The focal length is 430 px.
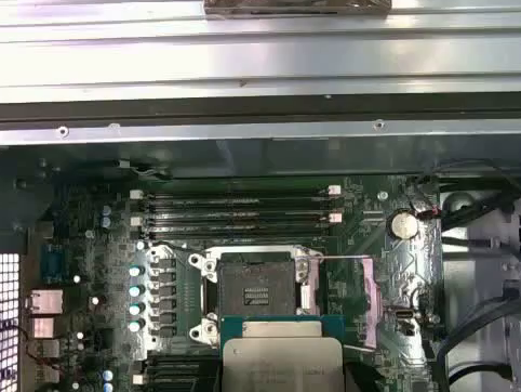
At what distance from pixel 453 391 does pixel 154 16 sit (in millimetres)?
394

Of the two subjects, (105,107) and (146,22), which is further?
(146,22)

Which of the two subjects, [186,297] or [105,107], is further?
[186,297]

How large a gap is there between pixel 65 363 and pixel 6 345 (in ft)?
0.173

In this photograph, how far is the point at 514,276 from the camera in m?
0.335

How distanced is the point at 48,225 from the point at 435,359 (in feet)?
1.001

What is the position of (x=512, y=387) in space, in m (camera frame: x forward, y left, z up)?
(0.327, -0.197, -0.149)

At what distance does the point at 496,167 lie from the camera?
30.1cm

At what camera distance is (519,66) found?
14.19 inches

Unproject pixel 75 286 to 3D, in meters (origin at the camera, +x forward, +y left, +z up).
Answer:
(0.321, 0.141, -0.069)

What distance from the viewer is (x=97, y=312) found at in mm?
325

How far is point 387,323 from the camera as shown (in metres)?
0.322

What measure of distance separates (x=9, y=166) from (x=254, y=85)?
20.0cm

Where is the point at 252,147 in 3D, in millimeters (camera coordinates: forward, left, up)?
(252, 5, 28)

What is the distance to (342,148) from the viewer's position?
25.7 cm

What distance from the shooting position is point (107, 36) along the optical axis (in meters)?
0.371

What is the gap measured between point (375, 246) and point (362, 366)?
19.1cm

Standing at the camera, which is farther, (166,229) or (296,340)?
(166,229)

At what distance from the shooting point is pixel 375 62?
14.41 inches

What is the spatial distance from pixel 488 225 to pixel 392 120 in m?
0.212

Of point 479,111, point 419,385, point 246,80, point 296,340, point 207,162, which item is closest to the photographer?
point 296,340

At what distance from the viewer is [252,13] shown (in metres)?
0.375

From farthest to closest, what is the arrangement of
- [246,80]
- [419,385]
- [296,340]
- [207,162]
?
1. [246,80]
2. [419,385]
3. [207,162]
4. [296,340]
